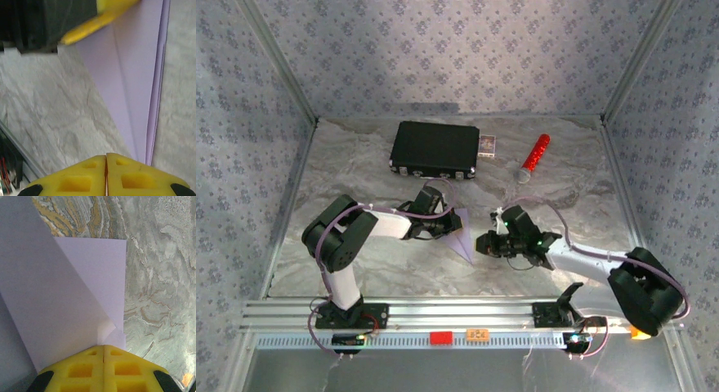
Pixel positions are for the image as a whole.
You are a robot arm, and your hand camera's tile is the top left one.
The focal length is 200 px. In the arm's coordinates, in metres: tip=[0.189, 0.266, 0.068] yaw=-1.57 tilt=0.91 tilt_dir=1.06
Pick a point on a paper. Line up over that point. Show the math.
Paper: pixel (139, 69)
Where the gripper would land: (167, 139)
Error right in the image ≈ -0.021 m
Error up in the image ≈ 0.047 m
Image right, in the arm's axes = (cos(yaw), sin(yaw)) = (cos(-1.57), sin(-1.57)) = (0.001, -1.000)
Image up, in the arm's axes = (-sin(yaw), cos(yaw)) = (1.000, 0.001)
Move = error right × image right + error up × image up = -0.021 × (0.001, -1.000) + 0.047 × (1.000, 0.001) = (0.047, 0.021) m
Goal = tip + move = (0.189, 0.266) + (0.047, 0.021) = (0.236, 0.287) m
Distance to move = √(0.047² + 0.021²) = 0.051 m
Already lined up (within 0.02 m)? 0.051 ≥ 0.02, so no
